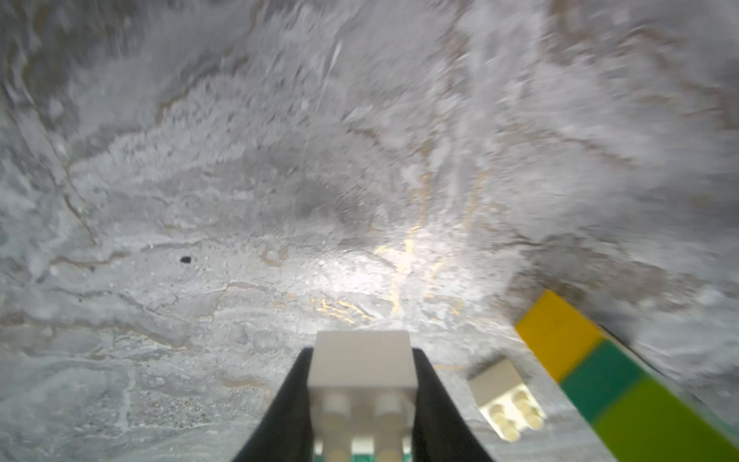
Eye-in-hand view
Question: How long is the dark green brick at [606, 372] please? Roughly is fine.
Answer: The object referred to as the dark green brick at [606, 372] is roughly 30 millimeters long.

